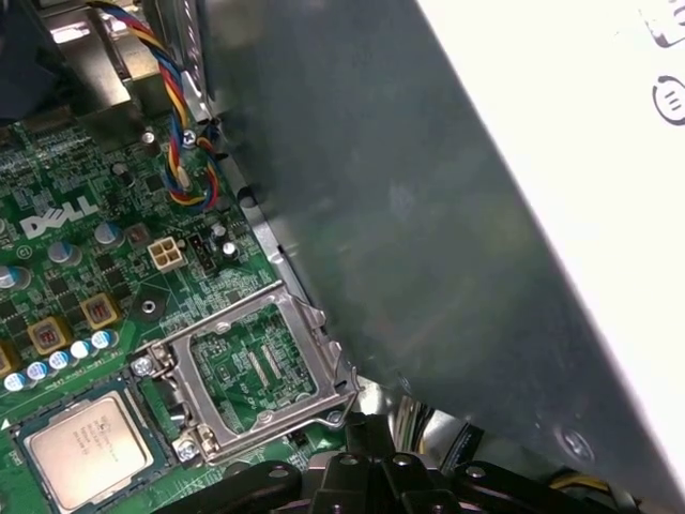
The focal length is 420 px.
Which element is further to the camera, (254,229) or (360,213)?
(254,229)

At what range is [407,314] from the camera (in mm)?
92

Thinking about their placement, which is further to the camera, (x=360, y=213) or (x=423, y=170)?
(x=360, y=213)

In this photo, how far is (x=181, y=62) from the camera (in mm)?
184

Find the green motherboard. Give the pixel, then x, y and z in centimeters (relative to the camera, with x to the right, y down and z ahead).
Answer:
(64, 269), at (-10.6, 0.3, 16.0)

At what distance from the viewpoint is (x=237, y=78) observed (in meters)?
0.125

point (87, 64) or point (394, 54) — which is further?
point (87, 64)

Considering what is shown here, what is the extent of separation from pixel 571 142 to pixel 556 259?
13mm

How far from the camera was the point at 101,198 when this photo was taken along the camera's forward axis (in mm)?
167

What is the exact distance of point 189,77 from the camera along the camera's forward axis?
18.6 centimetres

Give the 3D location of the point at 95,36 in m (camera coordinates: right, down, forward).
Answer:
(-0.086, -0.079, 0.146)

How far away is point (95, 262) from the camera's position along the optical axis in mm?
163

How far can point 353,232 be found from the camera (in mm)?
98

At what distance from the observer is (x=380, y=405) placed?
0.193 m

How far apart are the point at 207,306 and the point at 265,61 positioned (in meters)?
0.106

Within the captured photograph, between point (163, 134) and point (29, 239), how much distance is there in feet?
0.213

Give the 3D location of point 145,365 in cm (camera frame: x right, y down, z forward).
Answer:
(-7.6, 4.0, 16.1)

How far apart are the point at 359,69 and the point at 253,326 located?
0.131m
